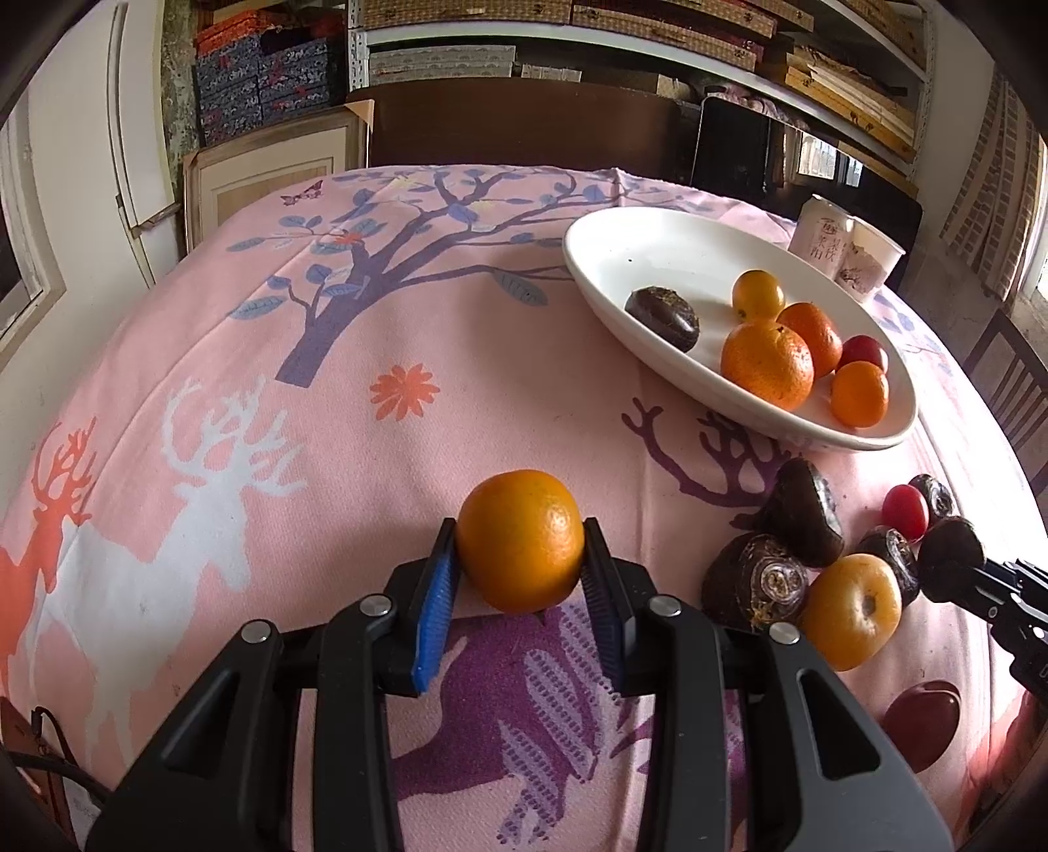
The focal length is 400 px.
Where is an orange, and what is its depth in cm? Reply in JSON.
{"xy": [520, 540], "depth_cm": 9.7}
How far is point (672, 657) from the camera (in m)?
0.063
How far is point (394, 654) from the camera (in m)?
0.068
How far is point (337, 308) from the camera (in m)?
0.218
